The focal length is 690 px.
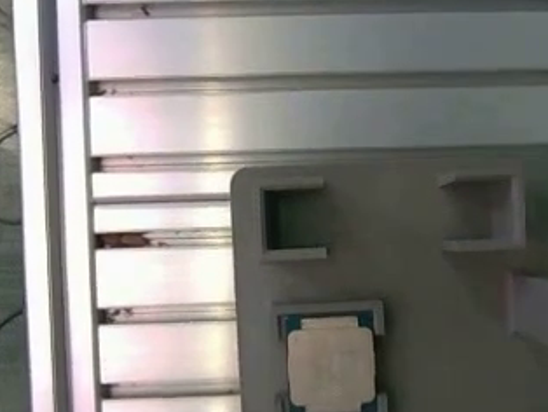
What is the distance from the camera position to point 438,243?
352 millimetres

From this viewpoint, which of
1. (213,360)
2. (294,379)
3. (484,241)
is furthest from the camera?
(213,360)

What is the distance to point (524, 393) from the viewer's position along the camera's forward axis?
34.9cm

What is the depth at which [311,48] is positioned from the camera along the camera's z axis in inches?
14.34

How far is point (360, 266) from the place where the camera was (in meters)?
0.354

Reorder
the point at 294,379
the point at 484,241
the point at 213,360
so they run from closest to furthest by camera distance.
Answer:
the point at 484,241, the point at 294,379, the point at 213,360

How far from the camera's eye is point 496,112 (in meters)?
0.359

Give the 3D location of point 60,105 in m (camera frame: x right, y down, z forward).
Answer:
(-0.111, -0.052, 0.374)

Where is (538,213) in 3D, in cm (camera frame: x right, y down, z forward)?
(13.8, 0.4, 35.0)

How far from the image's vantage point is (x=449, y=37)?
0.361m

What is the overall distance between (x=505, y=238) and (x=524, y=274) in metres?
0.032

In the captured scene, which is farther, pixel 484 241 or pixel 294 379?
pixel 294 379

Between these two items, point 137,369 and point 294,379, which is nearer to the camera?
point 294,379

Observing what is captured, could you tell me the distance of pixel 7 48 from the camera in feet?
4.017

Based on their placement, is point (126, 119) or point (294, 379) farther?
point (126, 119)

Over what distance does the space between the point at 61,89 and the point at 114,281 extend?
0.103 m

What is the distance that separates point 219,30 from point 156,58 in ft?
0.117

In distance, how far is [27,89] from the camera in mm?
370

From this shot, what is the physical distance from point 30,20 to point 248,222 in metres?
0.154

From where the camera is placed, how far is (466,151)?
0.359 m

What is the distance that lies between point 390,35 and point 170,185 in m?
0.139

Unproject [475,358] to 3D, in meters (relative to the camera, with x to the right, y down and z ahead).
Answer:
(0.105, 0.080, 0.350)

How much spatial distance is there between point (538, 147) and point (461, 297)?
90 millimetres
